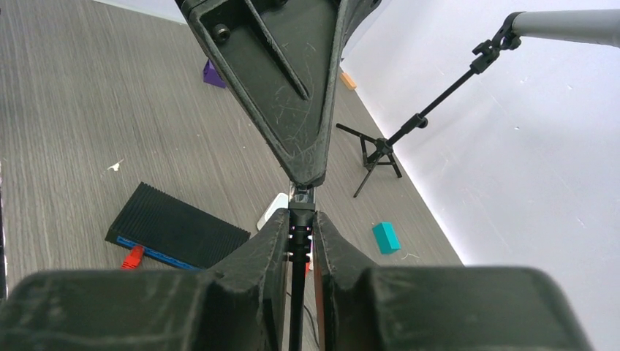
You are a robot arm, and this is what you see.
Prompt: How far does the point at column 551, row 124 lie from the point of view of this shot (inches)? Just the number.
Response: 22.4

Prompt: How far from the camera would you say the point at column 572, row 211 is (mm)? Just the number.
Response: 553

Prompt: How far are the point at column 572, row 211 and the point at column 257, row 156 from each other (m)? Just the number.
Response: 0.560

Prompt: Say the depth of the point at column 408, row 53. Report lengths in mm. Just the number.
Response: 765

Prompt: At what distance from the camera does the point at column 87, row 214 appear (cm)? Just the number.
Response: 32.5

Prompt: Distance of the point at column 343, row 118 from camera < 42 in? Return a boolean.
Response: true

